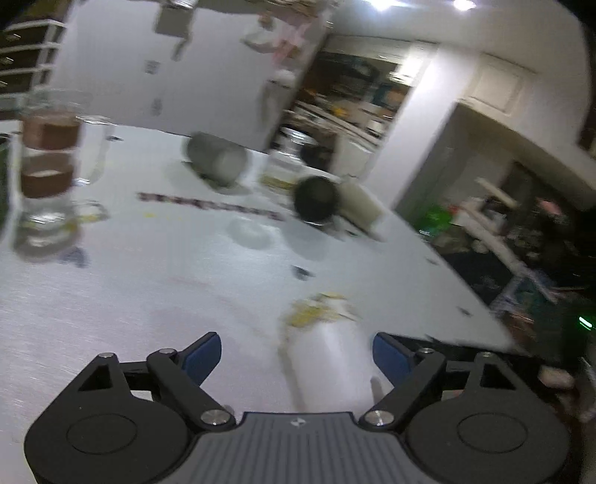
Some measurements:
[request] Which is nearer to us in this shot, the spot at <398, 91> or the spot at <431, 177>?
[reply] The spot at <431, 177> is closer to the camera.
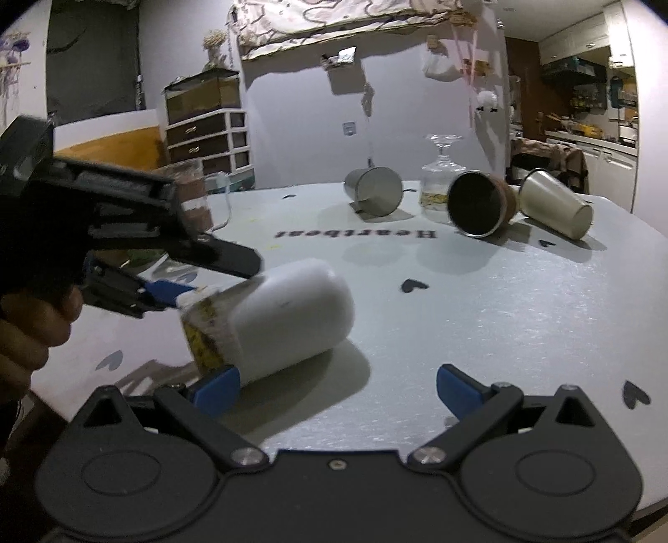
[request] Which is nearer to us in this shot, the spot at <408, 92> or the spot at <315, 376>?
[reply] The spot at <315, 376> is closer to the camera.
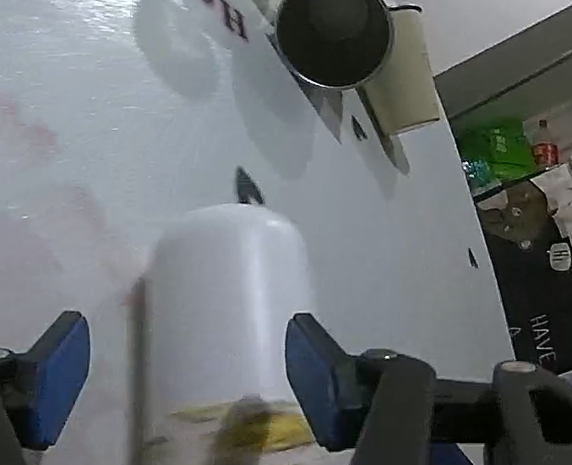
[request] Which is nearer to us in this shot, the spot at <537, 324> or the spot at <92, 325>?
[reply] The spot at <92, 325> is closer to the camera.
